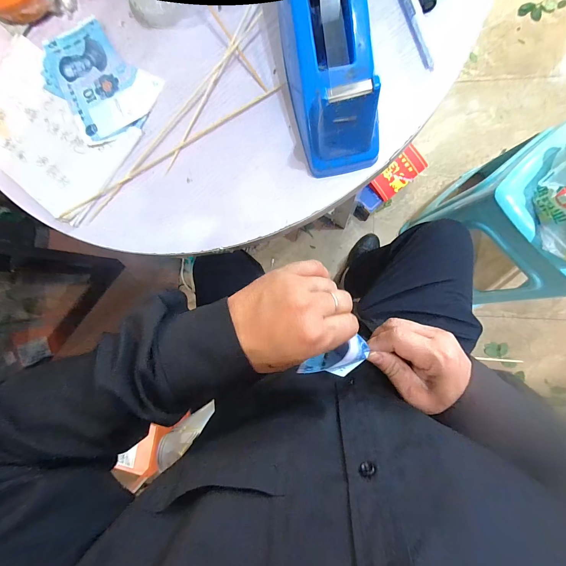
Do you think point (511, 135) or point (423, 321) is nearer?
point (423, 321)

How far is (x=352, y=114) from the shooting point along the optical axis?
0.714 feet

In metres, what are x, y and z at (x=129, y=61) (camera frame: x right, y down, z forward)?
(-0.177, -0.256, 0.331)

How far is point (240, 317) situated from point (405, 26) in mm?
333

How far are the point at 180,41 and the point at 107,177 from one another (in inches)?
6.87

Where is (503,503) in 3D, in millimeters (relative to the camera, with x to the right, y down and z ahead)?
(144, 144, 187)

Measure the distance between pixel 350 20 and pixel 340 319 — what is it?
236 millimetres

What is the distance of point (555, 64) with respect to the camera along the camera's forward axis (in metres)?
0.91

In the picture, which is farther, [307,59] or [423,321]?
[423,321]

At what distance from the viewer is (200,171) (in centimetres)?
31.9

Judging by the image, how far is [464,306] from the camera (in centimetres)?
48.7

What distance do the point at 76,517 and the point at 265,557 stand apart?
138 mm

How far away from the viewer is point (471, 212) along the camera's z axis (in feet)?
1.99

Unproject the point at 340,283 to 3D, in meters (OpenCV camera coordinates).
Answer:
(0.184, 0.003, 0.913)

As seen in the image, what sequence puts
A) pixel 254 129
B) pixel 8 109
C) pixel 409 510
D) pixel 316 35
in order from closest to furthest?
1. pixel 409 510
2. pixel 316 35
3. pixel 254 129
4. pixel 8 109

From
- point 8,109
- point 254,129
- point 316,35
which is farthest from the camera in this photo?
point 8,109

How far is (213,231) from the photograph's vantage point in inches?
12.52

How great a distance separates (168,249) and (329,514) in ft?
0.92

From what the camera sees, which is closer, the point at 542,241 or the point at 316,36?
the point at 316,36

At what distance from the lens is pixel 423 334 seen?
25.8cm

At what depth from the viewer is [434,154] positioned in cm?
96.4

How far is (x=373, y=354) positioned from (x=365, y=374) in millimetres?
35

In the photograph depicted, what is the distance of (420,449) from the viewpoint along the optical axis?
21.7 cm
